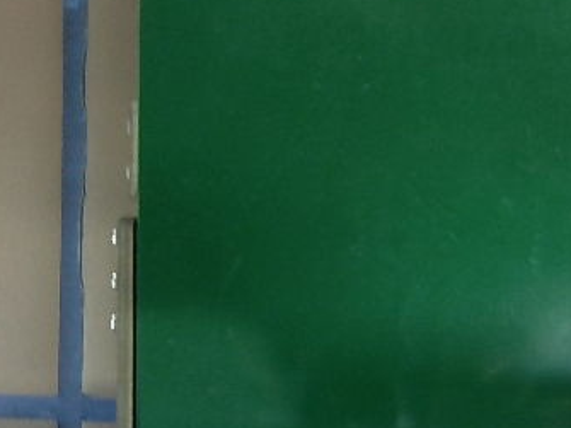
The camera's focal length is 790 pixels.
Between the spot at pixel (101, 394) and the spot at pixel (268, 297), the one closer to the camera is the spot at pixel (268, 297).
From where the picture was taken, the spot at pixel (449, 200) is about 255 millimeters away.
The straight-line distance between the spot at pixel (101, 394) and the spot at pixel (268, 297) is 118 millimeters.
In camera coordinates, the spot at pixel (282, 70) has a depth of 263 millimeters.
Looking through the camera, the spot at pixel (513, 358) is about 252 millimeters away.
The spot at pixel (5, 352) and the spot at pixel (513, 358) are 213 millimeters apart.
